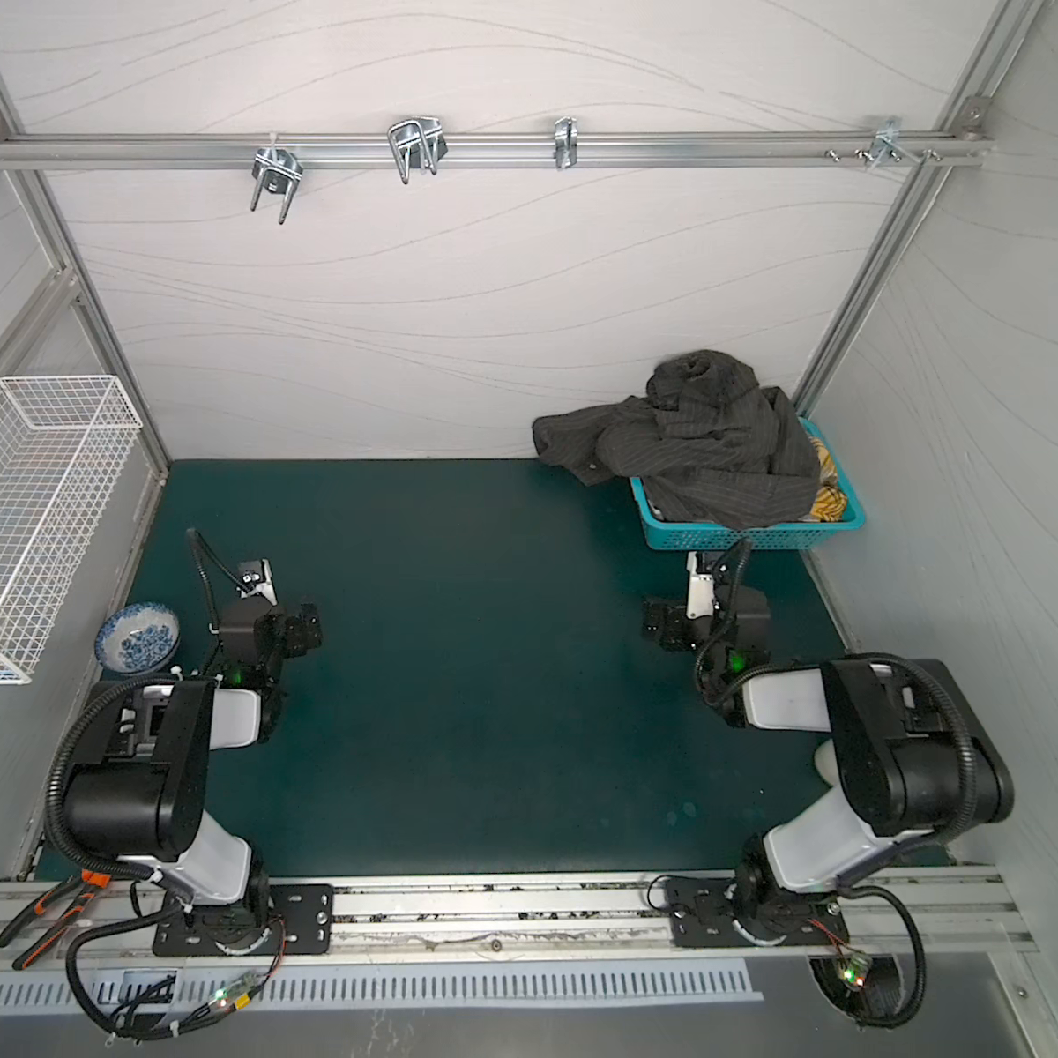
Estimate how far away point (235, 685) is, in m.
0.757
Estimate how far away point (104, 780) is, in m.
0.463
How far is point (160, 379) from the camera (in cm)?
113.8
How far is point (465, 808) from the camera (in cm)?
83.2
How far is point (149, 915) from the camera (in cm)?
61.1
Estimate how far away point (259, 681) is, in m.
0.755
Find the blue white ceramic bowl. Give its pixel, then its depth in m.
(138, 640), 0.980 m
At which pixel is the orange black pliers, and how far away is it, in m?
(53, 930), 0.723 m
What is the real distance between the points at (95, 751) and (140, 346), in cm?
80.4
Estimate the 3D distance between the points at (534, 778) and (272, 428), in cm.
77.9
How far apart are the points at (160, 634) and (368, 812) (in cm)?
41.8
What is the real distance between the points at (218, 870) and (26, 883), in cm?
38.5
